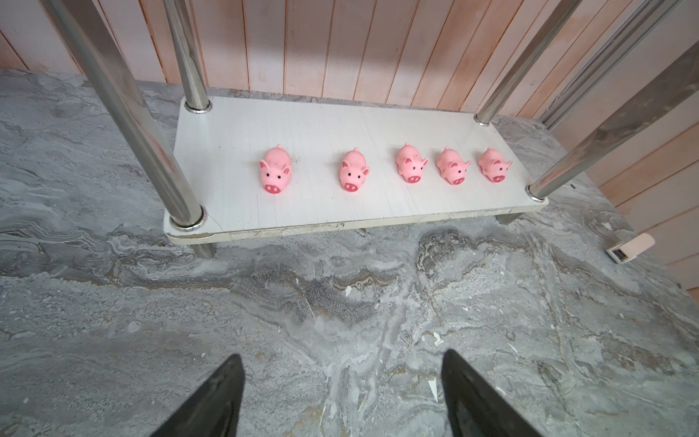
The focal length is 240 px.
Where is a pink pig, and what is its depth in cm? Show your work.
Location: (275, 166)
Endpoints: (275, 148), (276, 193)
Apparent span = sqrt((276 - 275)**2 + (193 - 148)**2) = 45 px
Physical span ~ 4.6 cm
Distance from the camera = focal length * physical span / apparent span = 240 * 4.6 / 45 = 24.5 cm
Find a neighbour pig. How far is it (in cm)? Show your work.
Location: (411, 162)
Endpoints: (398, 154), (422, 174)
Apparent span = sqrt((422 - 398)**2 + (174 - 154)**2) = 31 px
Physical span ~ 3.8 cm
Distance from the camera = focal length * physical span / apparent span = 240 * 3.8 / 31 = 29.4 cm
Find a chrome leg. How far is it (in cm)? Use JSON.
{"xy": [185, 43], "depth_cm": 24.8}
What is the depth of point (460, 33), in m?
0.465
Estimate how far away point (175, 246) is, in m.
0.278
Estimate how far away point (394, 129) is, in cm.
36.8
